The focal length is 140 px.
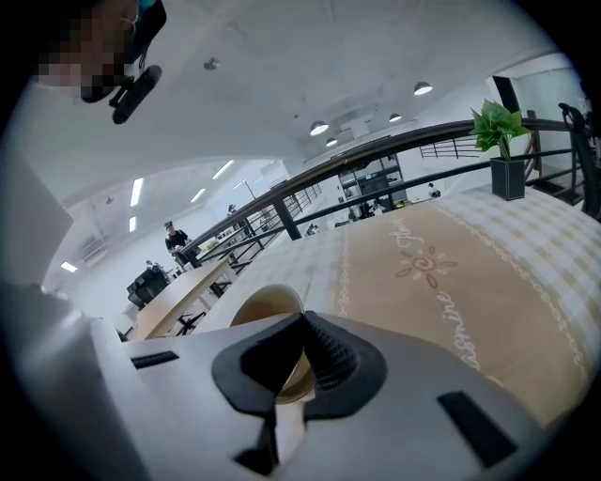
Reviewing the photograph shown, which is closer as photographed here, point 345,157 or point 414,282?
point 414,282

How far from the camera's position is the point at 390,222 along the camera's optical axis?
40.4 cm

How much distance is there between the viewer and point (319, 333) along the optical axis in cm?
8.1

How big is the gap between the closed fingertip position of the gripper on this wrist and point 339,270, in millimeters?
236

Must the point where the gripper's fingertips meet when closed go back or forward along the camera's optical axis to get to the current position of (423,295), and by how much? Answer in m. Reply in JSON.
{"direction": "forward", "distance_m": 0.066}

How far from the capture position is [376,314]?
0.19 m

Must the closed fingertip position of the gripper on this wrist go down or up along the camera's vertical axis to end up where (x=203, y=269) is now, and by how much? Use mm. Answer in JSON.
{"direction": "down", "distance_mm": 190}

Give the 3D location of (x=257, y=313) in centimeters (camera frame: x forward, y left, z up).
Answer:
(15.7, 5.7, -8.7)

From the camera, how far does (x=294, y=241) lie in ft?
2.05

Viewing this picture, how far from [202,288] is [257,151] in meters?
3.13

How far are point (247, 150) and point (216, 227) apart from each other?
238.1 centimetres

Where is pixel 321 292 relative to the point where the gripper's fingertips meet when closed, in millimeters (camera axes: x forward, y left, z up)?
(178, -42, -54)

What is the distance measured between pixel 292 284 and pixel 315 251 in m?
0.14

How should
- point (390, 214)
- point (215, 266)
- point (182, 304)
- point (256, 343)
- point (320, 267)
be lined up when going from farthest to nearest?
point (215, 266) > point (182, 304) > point (390, 214) > point (320, 267) > point (256, 343)

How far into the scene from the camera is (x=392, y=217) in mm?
420

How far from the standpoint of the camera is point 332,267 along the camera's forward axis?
346 millimetres

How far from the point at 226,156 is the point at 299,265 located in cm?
273.7

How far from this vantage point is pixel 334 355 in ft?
0.22

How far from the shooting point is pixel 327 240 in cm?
49.5

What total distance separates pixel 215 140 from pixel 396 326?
2902 millimetres

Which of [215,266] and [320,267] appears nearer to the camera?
[320,267]

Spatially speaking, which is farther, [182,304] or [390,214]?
[182,304]

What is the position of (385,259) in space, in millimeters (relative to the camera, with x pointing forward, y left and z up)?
(282, -175, -40)

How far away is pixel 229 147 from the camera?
6.964ft

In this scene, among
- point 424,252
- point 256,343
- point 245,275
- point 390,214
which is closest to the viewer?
point 256,343

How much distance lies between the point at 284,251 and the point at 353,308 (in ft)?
1.32

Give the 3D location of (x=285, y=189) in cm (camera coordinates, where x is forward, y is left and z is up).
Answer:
(73.0, 10.5, 27.9)
